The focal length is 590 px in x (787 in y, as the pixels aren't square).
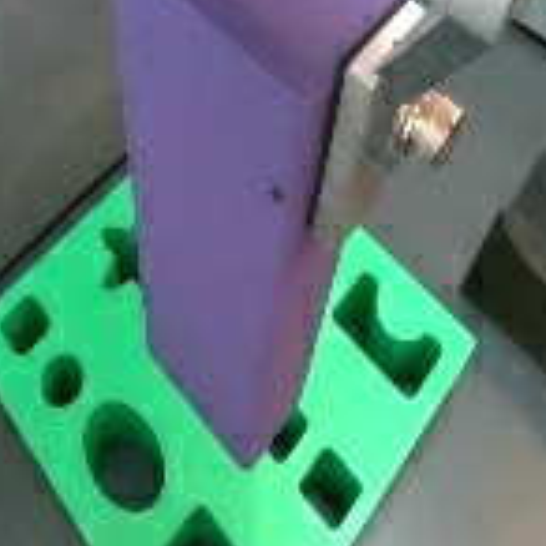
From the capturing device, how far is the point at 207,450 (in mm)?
340

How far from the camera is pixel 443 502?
1.294 feet

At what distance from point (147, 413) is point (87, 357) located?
0.047 metres

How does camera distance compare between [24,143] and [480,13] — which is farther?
[24,143]

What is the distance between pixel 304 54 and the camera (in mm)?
119

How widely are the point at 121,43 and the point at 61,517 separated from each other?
0.286 metres

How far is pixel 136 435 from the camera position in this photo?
37.4cm

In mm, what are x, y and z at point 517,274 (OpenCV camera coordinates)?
(162, 0, 413)

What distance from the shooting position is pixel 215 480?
333 millimetres

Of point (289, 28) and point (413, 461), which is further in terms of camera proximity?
point (413, 461)

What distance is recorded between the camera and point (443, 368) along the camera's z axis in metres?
0.377

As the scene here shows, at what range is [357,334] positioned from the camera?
42.9 centimetres

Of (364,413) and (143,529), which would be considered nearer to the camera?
(143,529)

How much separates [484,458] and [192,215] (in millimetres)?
310

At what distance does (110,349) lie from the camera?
35.8 centimetres

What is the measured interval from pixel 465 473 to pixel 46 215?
1.086ft

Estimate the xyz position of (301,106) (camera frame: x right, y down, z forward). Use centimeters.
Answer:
(0.5, -2.4, 11.4)

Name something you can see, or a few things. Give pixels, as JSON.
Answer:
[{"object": "green board", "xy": [35, 338]}]
